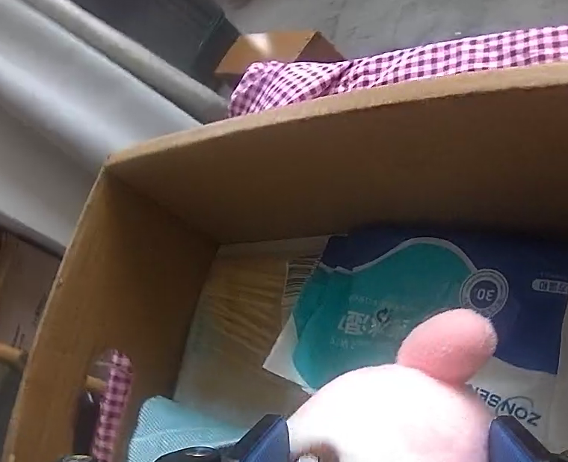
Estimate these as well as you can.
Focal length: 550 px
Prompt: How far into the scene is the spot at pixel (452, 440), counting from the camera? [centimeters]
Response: Around 11.8 cm.

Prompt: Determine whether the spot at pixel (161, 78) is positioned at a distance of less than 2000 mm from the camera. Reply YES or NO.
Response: YES

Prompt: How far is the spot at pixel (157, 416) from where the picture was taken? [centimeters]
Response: The camera is 30.4 cm from the spot at pixel (157, 416).

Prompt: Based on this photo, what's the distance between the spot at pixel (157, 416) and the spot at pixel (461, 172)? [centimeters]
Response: About 21.8 cm apart.

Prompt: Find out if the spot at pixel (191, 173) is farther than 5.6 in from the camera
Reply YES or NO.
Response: YES

